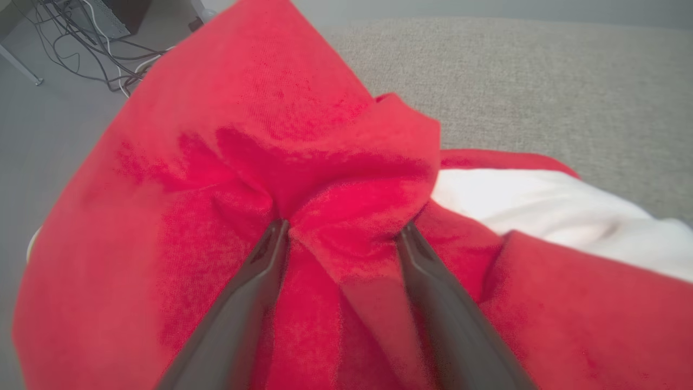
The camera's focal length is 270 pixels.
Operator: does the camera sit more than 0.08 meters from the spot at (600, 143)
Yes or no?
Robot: Yes.
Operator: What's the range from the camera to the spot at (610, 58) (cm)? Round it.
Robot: 19 centimeters.
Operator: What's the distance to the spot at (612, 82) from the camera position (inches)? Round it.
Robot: 7 inches.
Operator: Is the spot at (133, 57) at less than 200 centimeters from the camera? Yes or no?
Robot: Yes.
